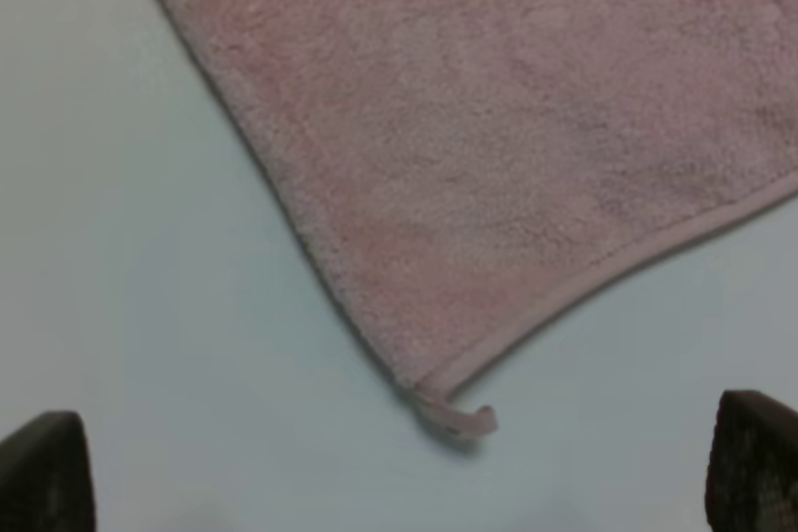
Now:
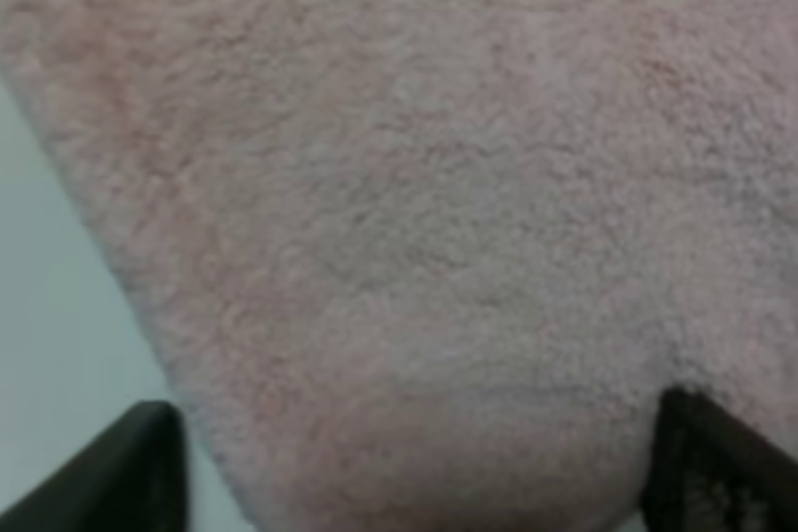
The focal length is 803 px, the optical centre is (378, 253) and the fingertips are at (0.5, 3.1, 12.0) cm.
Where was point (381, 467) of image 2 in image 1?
[404, 268]
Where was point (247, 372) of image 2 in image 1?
[338, 217]
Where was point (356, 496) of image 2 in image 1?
[390, 281]
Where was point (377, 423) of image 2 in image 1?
[401, 246]
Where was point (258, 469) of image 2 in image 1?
[345, 265]
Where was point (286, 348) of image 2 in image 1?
[356, 207]
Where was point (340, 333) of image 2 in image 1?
[381, 201]
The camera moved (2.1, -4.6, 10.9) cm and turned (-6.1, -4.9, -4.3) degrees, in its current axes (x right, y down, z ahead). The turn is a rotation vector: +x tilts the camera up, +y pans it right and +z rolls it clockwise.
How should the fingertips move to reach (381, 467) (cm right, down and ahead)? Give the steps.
In image 1: (404, 268)
Lens distortion: small
Corrected for the turn = (404, 268) rotated by (6.1, 4.9, 4.3) degrees = (475, 187)
Shift in y = 187 − 467 = -280 px
Pixels from centre = 187 − 253 = -66 px
Depth = (focal length × move down − pixels from centre × move ahead) / shift = (803 × (-4.6) − (-66) × 10.9) / (-280) = (-3693.8 − (-719.4)) / (-280) = -2974.4 / (-280) = 10.6 cm
Right of the camera = (x − centre x) × depth / focal length = (381 − 378) × 10.6 / 803 = 0.0 cm
Down from the camera = (y − centre y) × depth / focal length = (467 − 253) × 10.6 / 803 = 2.8 cm
From the fingertips = (right, down, depth) − fingertips = (0.0, 2.8, 10.6) − (0.5, 3.1, 12.0) = (-0.5, -0.3, -1.4) cm
If I closed now, would that point be between the fingertips? yes
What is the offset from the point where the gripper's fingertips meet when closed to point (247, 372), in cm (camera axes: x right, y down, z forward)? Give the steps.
In image 1: (338, 217)
Lens distortion: small
Corrected for the turn = (338, 217) rotated by (6.1, 4.9, 4.3) degrees = (413, 130)
Shift in y = 130 − 372 = -242 px
Pixels from centre = 130 − 253 = -123 px
Depth = (focal length × move down − pixels from centre × move ahead) / shift = (803 × (-4.6) − (-123) × 10.9) / (-242) = (-3693.8 − (-1340.7)) / (-242) = -2353.1 / (-242) = 9.7 cm
Right of the camera = (x − centre x) × depth / focal length = (247 − 378) × 9.7 / 803 = -1.6 cm
Down from the camera = (y − centre y) × depth / focal length = (372 − 253) × 9.7 / 803 = 1.4 cm
From the fingertips = (right, down, depth) − fingertips = (-1.6, 1.4, 9.7) − (0.5, 3.1, 12.0) = (-2.1, -1.7, -2.3) cm
If I closed now, would that point be between the fingertips? no
